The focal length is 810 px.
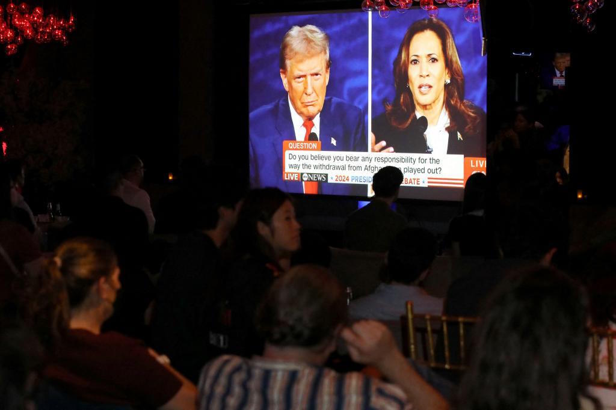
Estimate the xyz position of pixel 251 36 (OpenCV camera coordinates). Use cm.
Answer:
(-69, -203, 979)

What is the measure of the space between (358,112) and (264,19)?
1672mm

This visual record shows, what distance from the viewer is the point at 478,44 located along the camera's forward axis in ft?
27.3

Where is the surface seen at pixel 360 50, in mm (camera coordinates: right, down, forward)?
(584, -1713, 9016)

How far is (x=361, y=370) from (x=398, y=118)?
22.6ft

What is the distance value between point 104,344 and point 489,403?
1.16 metres

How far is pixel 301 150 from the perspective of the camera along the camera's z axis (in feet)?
31.2

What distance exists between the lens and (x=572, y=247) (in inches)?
262

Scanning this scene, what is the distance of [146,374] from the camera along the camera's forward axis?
2.18 m

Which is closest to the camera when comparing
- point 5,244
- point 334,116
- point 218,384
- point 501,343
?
point 501,343

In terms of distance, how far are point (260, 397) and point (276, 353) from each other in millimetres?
99

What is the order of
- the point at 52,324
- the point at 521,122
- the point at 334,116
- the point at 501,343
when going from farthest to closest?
1. the point at 334,116
2. the point at 521,122
3. the point at 52,324
4. the point at 501,343

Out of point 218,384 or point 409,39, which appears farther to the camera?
point 409,39

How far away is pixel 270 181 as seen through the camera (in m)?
9.80

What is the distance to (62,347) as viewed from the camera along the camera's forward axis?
2.22 metres

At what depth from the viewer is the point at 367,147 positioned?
29.8 ft

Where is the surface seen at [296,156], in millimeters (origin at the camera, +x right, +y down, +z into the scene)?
(-138, -578, 9578)

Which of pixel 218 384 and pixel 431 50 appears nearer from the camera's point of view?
pixel 218 384

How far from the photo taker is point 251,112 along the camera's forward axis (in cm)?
993

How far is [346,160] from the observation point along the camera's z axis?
364 inches

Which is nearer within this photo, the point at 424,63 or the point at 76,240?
the point at 76,240

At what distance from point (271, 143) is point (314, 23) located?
1511mm

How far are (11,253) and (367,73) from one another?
5985 mm
